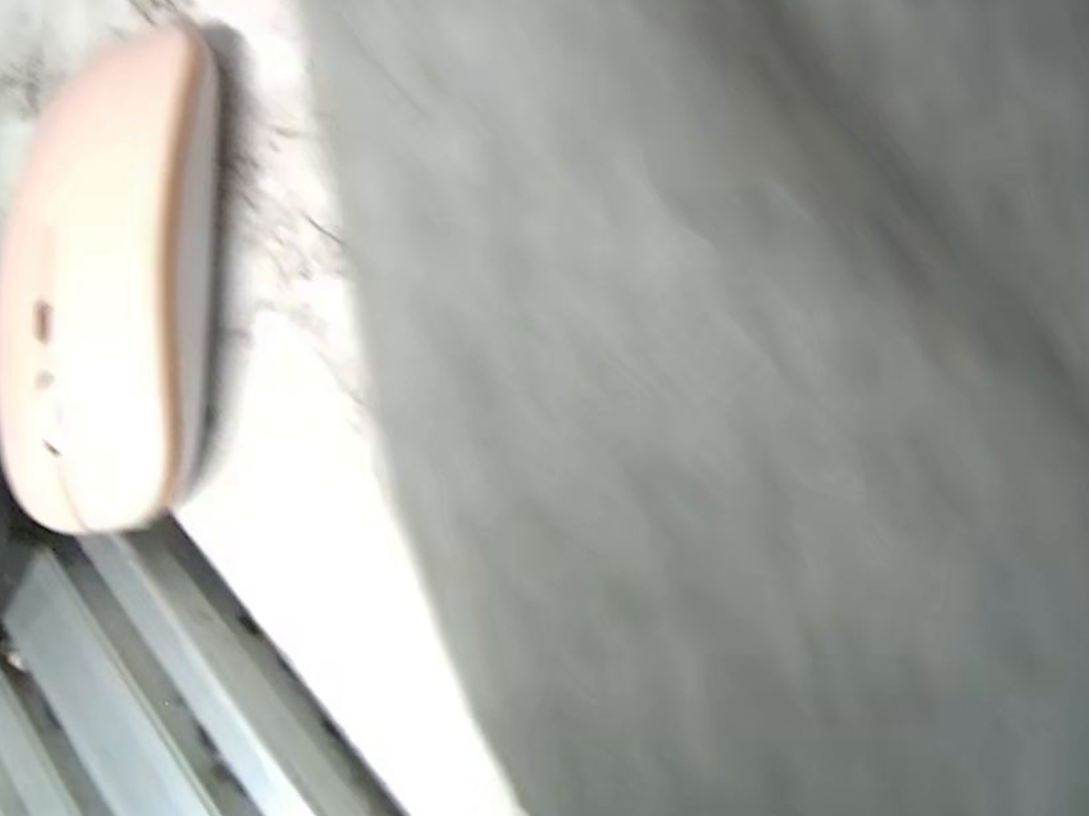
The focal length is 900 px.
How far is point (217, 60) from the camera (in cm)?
23.1
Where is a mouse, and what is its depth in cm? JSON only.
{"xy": [110, 237], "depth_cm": 20.0}
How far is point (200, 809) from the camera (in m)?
0.190
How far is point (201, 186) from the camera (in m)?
0.204
